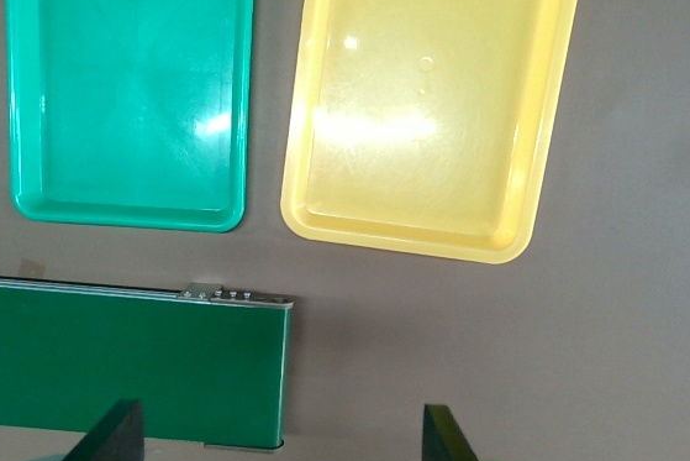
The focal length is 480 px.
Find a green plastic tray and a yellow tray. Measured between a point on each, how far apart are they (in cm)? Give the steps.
Green plastic tray: at (127, 32), depth: about 50.6 cm
Yellow tray: at (435, 40), depth: about 49.7 cm
Difference in the image plane: about 32.6 cm
Depth difference = 50.6 - 49.7 = 0.9 cm
Total distance = sqrt(difference in the image plane^2 + depth difference^2) = sqrt(32.6^2 + 0.9^2) = 32.6 cm
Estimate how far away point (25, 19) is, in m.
0.50
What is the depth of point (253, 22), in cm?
50.0
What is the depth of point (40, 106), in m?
0.52
